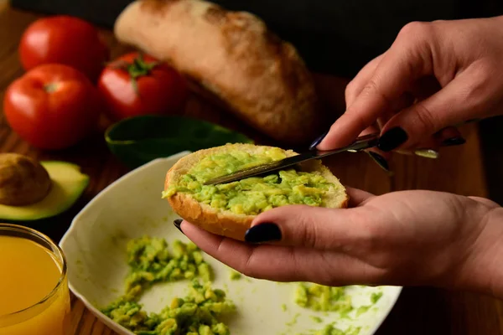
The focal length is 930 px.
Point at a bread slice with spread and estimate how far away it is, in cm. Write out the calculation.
Pixel: (248, 191)
Endpoints: (163, 193), (340, 184)
Span in the image = sqrt((340 - 163)**2 + (193 - 184)**2) = 177 px
Actual span ~ 11.5 cm
Depth = focal length * actual span / span in the image = 930 * 11.5 / 177 = 60.4 cm
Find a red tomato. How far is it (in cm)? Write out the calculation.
Pixel: (141, 87)
Endpoints: (98, 84), (187, 90)
Span in the image = sqrt((187 - 98)**2 + (90 - 84)**2) = 89 px
Actual span ~ 8.2 cm
Depth = focal length * actual span / span in the image = 930 * 8.2 / 89 = 85.7 cm
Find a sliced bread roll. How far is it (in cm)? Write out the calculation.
Pixel: (224, 213)
Endpoints: (163, 194), (339, 182)
Span in the image = sqrt((339 - 163)**2 + (194 - 182)**2) = 176 px
Actual span ~ 11.4 cm
Depth = focal length * actual span / span in the image = 930 * 11.4 / 176 = 60.2 cm
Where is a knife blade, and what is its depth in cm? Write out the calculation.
Pixel: (296, 160)
Endpoints: (204, 183), (378, 138)
Span in the image = sqrt((378 - 204)**2 + (183 - 138)**2) = 180 px
Actual span ~ 11.9 cm
Depth = focal length * actual span / span in the image = 930 * 11.9 / 180 = 61.5 cm
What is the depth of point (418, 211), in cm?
53.5
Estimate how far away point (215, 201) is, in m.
0.58
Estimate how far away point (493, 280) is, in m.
0.54
